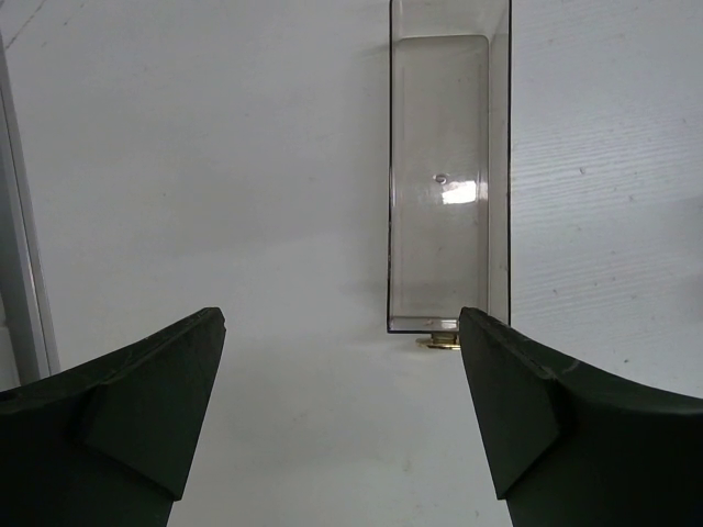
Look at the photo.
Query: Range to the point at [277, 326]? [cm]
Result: 35.0
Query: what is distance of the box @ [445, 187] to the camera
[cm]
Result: 33.4
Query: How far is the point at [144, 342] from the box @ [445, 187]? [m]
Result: 0.270
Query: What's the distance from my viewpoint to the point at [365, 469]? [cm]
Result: 34.3
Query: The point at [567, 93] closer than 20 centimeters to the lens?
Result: No
